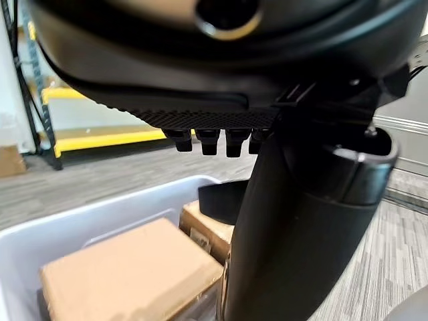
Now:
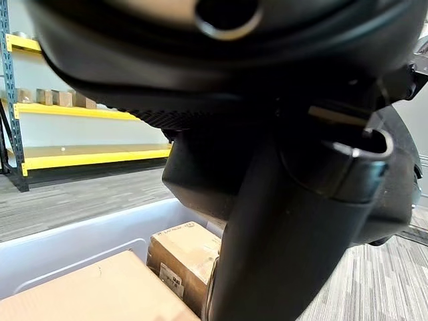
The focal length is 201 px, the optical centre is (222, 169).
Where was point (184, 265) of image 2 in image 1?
[210, 230]
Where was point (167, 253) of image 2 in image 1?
[196, 221]
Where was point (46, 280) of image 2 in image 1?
[103, 239]
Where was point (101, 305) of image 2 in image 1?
[149, 257]
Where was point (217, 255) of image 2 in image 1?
hidden
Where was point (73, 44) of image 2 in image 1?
on the gripper
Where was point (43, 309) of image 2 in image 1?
[106, 259]
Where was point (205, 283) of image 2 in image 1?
[230, 243]
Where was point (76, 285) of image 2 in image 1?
[128, 243]
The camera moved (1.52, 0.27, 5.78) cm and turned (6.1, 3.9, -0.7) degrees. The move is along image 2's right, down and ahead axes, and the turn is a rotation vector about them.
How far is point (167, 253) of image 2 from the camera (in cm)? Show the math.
In image 1: (196, 221)
Lens distortion: small
Corrected for the turn = (196, 221) rotated by (-6.1, -3.9, 0.7) degrees = (180, 245)
Disparity in x = 180 - 167 = 13 px
Pixels from centre = 180 - 222 = -42 px
Depth = (focal length × move right - pixels from centre × move ahead) / disparity = (201 × 1.52 - (-42) × 5.78) / 13 = (305.52 - (-242.76)) / 13 = 548.28 / 13 = 42.2 cm
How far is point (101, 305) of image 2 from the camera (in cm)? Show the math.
In image 1: (149, 257)
Lens distortion: small
Corrected for the turn = (149, 257) rotated by (-6.1, -3.9, 0.7) degrees = (127, 286)
Disparity in x = 127 - 101 = 26 px
Pixels from centre = 127 - 222 = -95 px
Depth = (focal length × move right - pixels from centre × move ahead) / disparity = (201 × 1.52 - (-95) × 5.78) / 26 = (305.52 - (-549.1)) / 26 = 854.62 / 26 = 32.9 cm
